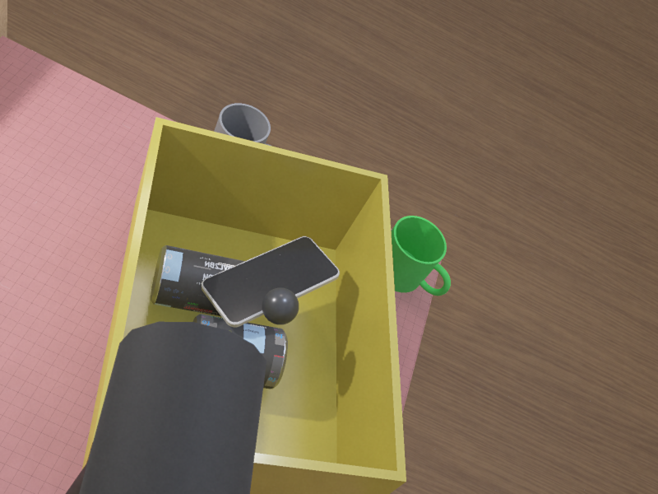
Which of the ball near (x=280, y=306) or the mug near (x=420, y=248) is the shorter distance from the camera?
a. the mug
b. the ball
b
How distant is the point at (x=537, y=475) from the point at (x=377, y=283)?
a. 45.7 cm
b. 123.2 cm
c. 75.0 cm
d. 27.8 cm
b
how far apart the mug near (x=420, y=248) and the point at (x=187, y=169)
a. 58.0 cm
b. 37.3 cm
b
The can near (x=186, y=278) is how far from the camera?
a. 47.5 cm
b. 88.0 cm
b
Depth of the point at (x=514, y=333) from the viewer?
a. 212.7 cm
b. 351.6 cm
c. 77.9 cm
d. 128.7 cm
a
I'd like to know the distance between the phone near (x=266, y=275) and the ball near (x=280, y=306).
a. 8.0 cm
b. 15.2 cm
c. 28.8 cm
d. 4.2 cm
a
